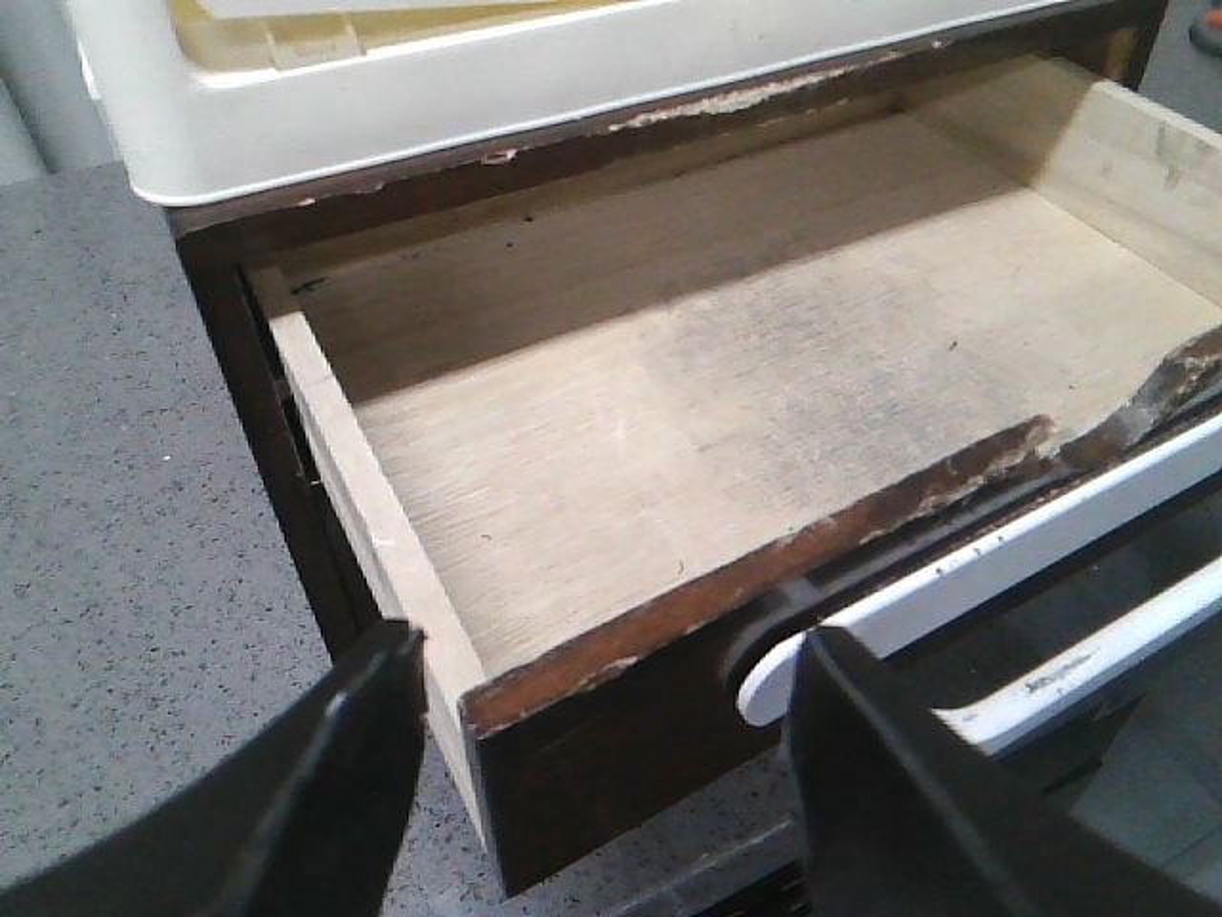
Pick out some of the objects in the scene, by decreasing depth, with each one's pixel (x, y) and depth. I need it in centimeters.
- open wooden drawer: [577, 432]; 29.6 cm
- white plastic container: [186, 132]; 22.1 cm

